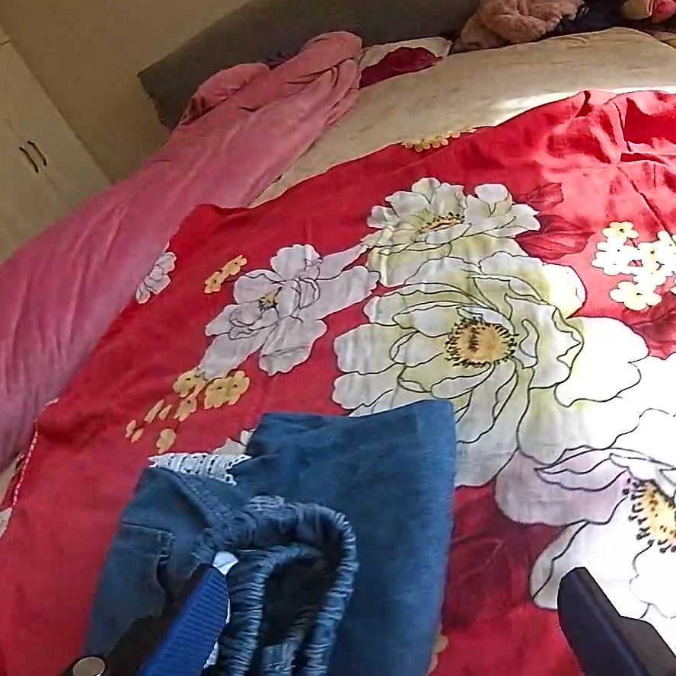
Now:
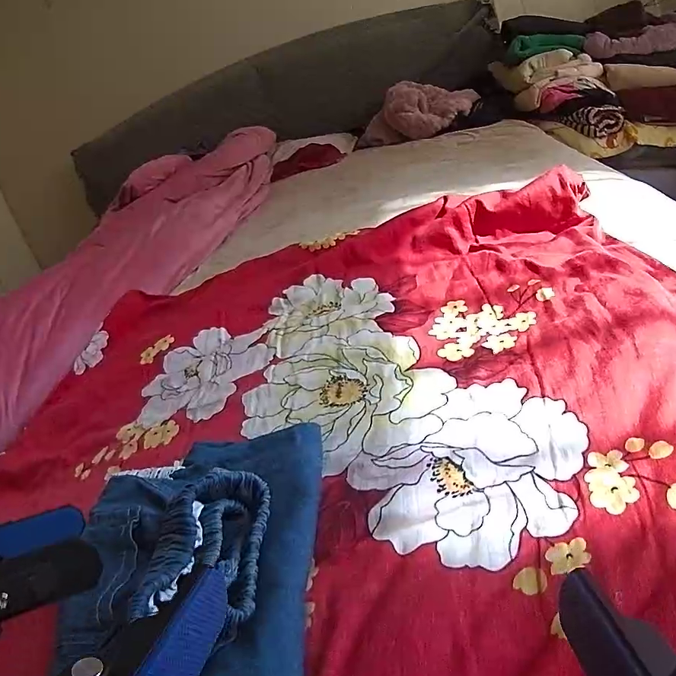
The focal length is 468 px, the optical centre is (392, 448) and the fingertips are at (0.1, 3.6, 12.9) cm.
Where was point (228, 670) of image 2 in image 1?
out of view
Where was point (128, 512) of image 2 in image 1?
[158, 537]
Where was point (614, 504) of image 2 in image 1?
out of view
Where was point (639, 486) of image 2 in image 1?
out of view
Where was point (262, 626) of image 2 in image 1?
out of view
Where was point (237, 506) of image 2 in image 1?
[305, 552]
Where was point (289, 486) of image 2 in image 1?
[403, 504]
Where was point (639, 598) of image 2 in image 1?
out of view
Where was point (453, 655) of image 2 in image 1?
out of view
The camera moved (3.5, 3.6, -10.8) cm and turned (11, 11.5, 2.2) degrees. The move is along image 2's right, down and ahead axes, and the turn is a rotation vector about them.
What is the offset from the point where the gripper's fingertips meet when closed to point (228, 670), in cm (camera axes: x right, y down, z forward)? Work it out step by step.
Same point in image 1: out of view, so can't triangulate
Estimated depth ≈ 21.4 cm
Right of the camera ≈ -8.5 cm
Down from the camera ≈ 11.6 cm
Offset = (right, down, depth) − fingertips = (-8.5, 11.6, 21.4) − (0.1, 3.6, 12.9) = (-8.6, 8.0, 8.5) cm
Would the fingertips close on that exact spot? no
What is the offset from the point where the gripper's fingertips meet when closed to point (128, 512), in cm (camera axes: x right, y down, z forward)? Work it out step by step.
Same point in image 1: (158, 537)
Lens distortion: large, but it has little effect on this depth
Corrected for the turn = (158, 537) rotated by (-11, -11.5, -2.2) degrees = (10, 669)
Parallax in y = 669 − 512 = 157 px
Pixels from centre = 669 − 448 = 221 px
Depth = (focal length × move down − pixels from centre × move ahead) / parallax = (468 × 3.6 − 221 × (-10.8)) / 157 = (1684.8 − (-2386.8)) / 157 = 4071.6 / 157 = 25.9 cm
Right of the camera ≈ -16.6 cm
Down from the camera ≈ 4.0 cm
Offset = (right, down, depth) − fingertips = (-16.6, 4.0, 25.9) − (0.1, 3.6, 12.9) = (-16.7, 0.4, 13.0) cm
Would the fingertips close on that exact spot? no
